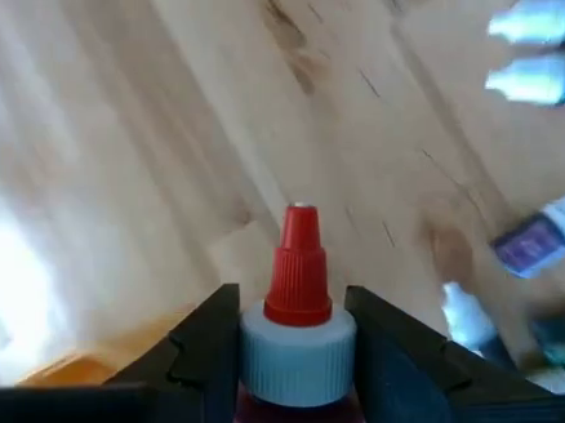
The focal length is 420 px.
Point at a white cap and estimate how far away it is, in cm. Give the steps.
Position in the image: (533, 81)
Edge pixels: (527, 59), (534, 103)
Span in pixels = sqrt((534 - 527)^2 + (103 - 59)^2) = 45 px
True span ≈ 1.6 cm
Distance = focal length * true span / span in pixels = 420 * 1.6 / 45 = 14.9 cm
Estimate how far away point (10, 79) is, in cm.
24.8
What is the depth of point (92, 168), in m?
0.239
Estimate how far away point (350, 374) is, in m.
0.086
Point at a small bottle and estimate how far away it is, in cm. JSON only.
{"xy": [561, 227], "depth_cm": 14.9}
